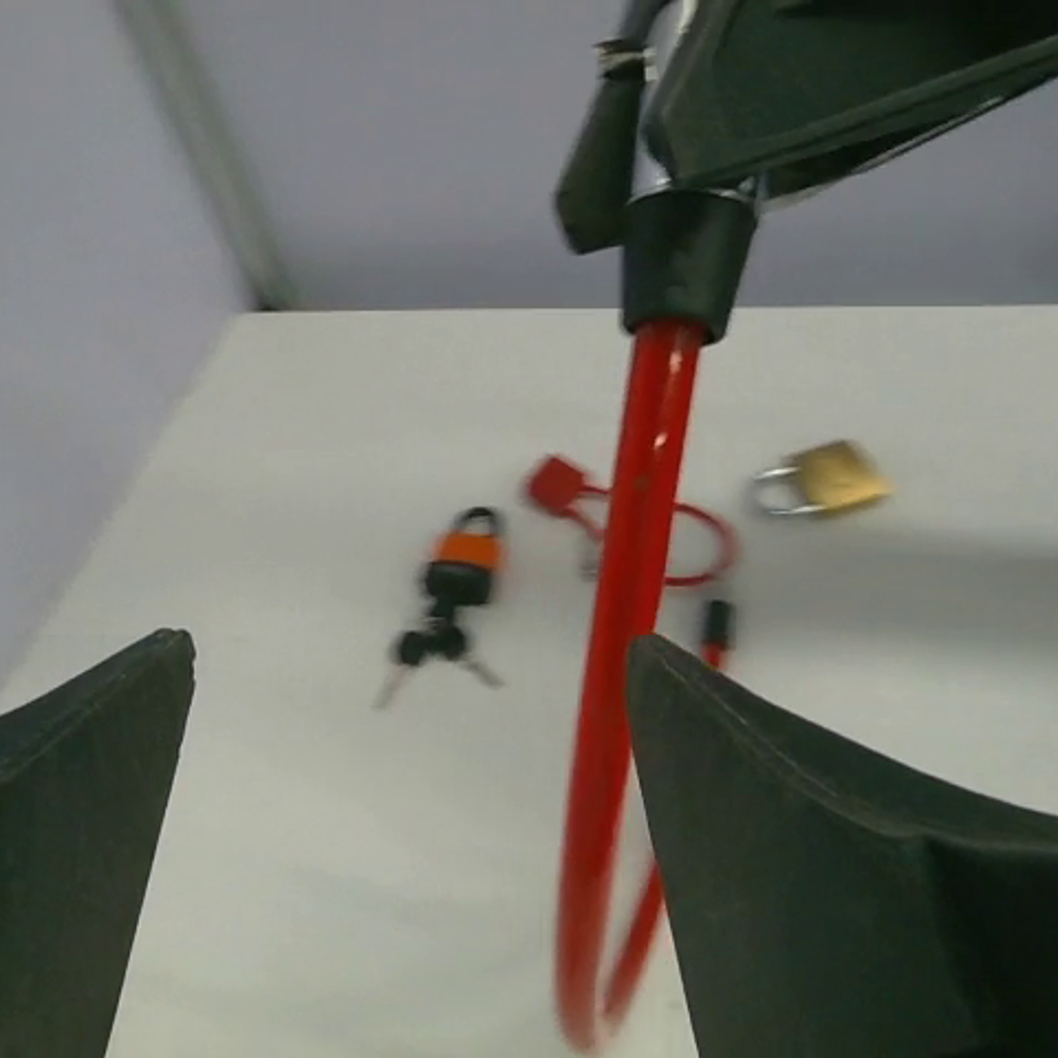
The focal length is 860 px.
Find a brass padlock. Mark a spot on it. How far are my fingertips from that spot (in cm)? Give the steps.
Where the fingertips would meet: at (402, 648), depth ≈ 14.9 cm
Brass padlock: at (832, 479), depth ≈ 50.3 cm
Ahead = object depth − fingertip depth = 50.3 − 14.9 = 35.4 cm
Right of the fingertips ≈ 24.4 cm
Down from the fingertips ≈ -5.5 cm
Straight-line distance = √(ahead² + right² + down²) = √(35.4² + 24.4² + (-5.5)²) = 43.3 cm
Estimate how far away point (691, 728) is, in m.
0.11
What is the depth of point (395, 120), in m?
0.66
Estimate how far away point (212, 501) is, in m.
0.66
